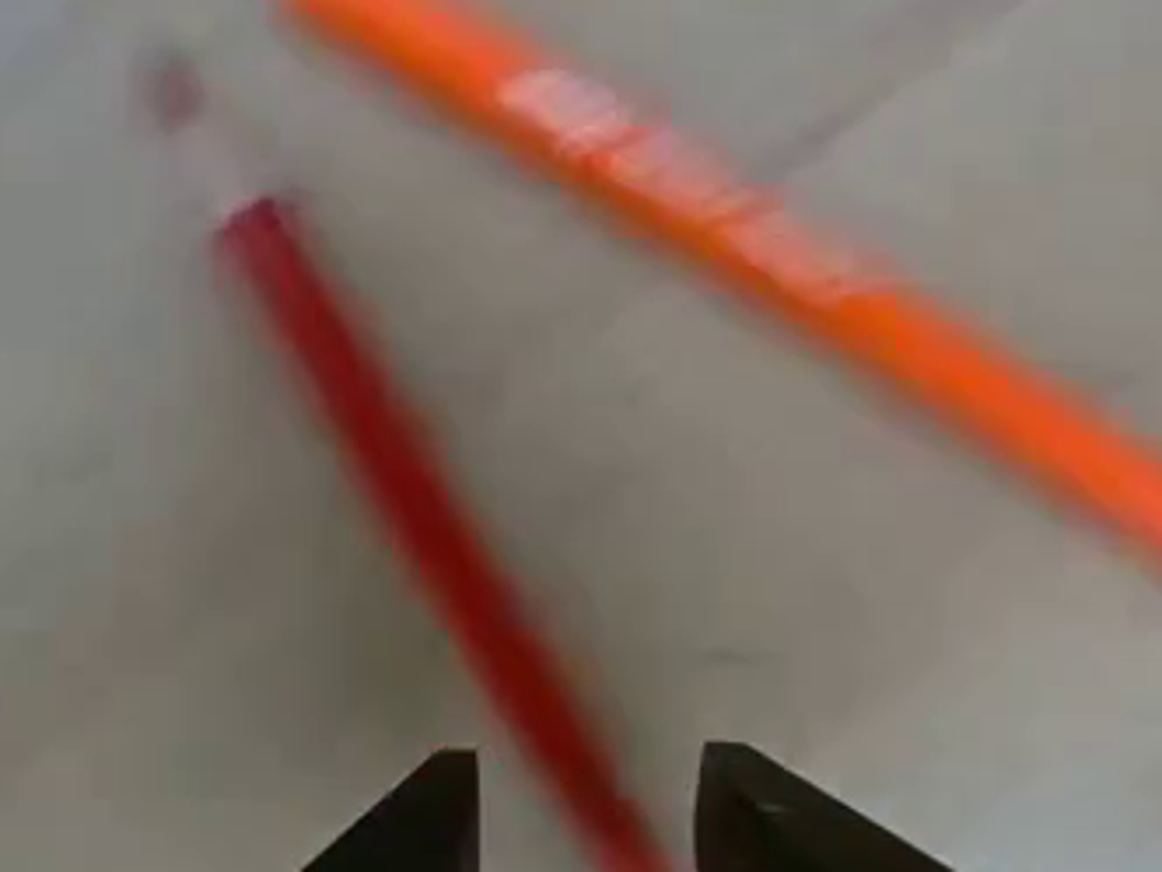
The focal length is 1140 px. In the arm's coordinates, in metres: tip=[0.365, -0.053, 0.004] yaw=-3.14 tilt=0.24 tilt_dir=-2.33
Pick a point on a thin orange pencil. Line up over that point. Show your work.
Thin orange pencil: at (911, 344)
Spot straight below the gripper: (536, 762)
Gap right in the image ≈ 0.039 m
Gap up in the image ≈ 0.043 m
Image right, in the arm's axes = (cos(yaw), sin(yaw)) = (cos(-3.14), sin(-3.14)) = (-1.000, -0.002)
Image up, in the arm's axes = (-sin(yaw), cos(yaw)) = (0.002, -1.000)
Move = gap right × image right + gap up × image up = 0.039 × (-1.000, -0.002) + 0.043 × (0.002, -1.000) = (-0.039, -0.043) m
Target = tip + move = (0.365, -0.053) + (-0.039, -0.043) = (0.326, -0.096) m
Length of the move = √((-0.039)² + (-0.043)²) = 0.058 m
Lined up before moving (within 0.02 m)? 0.058 ≥ 0.02, so no
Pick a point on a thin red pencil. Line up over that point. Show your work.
Thin red pencil: at (446, 586)
Spot straight below the gripper: (536, 762)
Gap right in the image ≈ -0.009 m
Gap up in the image ≈ 0.019 m
Image right, in the arm's axes = (cos(yaw), sin(yaw)) = (cos(-3.14), sin(-3.14)) = (-1.000, -0.002)
Image up, in the arm's axes = (-sin(yaw), cos(yaw)) = (0.002, -1.000)
Move = gap right × image right + gap up × image up = -0.009 × (-1.000, -0.002) + 0.019 × (0.002, -1.000) = (0.009, -0.019) m
Target = tip + move = (0.365, -0.053) + (0.009, -0.019) = (0.374, -0.072) m
Length of the move = √(0.009² + (-0.019)²) = 0.021 m
Lined up before moving (within 0.02 m)? 0.021 ≥ 0.02, so no
